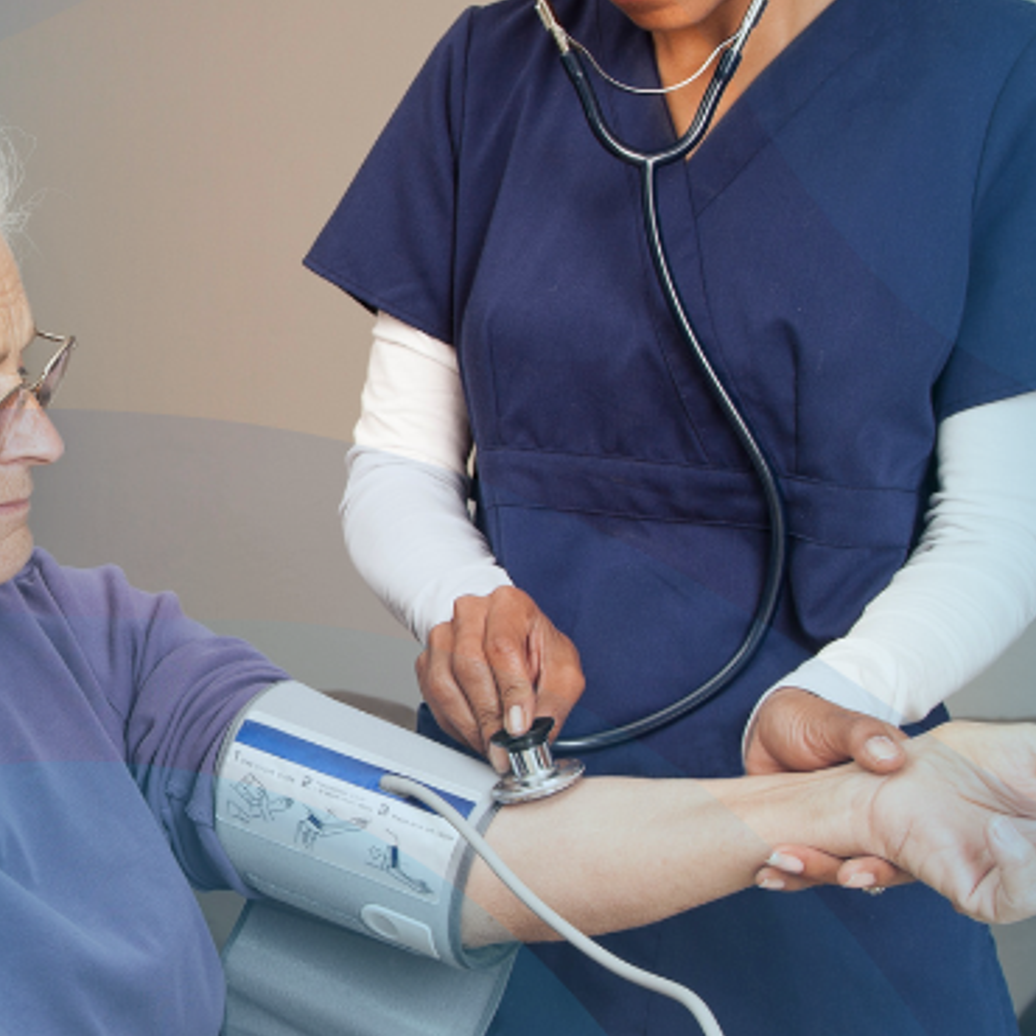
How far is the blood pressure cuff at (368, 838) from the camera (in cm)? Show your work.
Opposite edges: (258, 695), (477, 964)
Real span: about 16.5 cm
Span in pixels = sqrt((477 - 258)^2 + (964 - 695)^2) = 347 px
Focal length: about 1570 px
Distance from the camera = focal length * real span / span in pixels = 1570 * 16.5 / 347 = 74.7 cm
